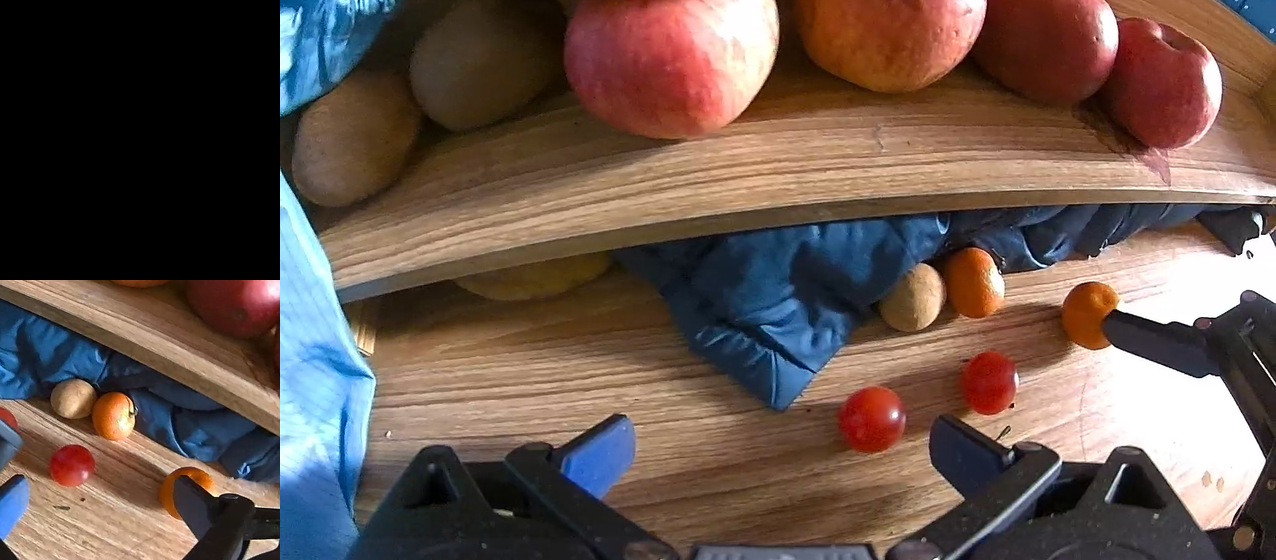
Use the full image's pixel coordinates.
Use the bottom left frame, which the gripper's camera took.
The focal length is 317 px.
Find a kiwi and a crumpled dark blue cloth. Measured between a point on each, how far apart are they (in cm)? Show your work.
Kiwi: at (73, 398), depth ~ 19.7 cm
Crumpled dark blue cloth: at (34, 355), depth ~ 20.2 cm
Difference across the image ~ 3.9 cm
Depth difference = 20.2 - 19.7 = 0.5 cm
Distance = sqrt(difference across the image**2 + depth difference**2) = sqrt(3.9**2 + 0.5**2) = 3.9 cm
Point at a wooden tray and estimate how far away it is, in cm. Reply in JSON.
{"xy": [139, 322], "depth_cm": 18.0}
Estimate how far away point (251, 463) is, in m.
0.19
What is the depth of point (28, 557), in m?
0.15
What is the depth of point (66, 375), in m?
0.20
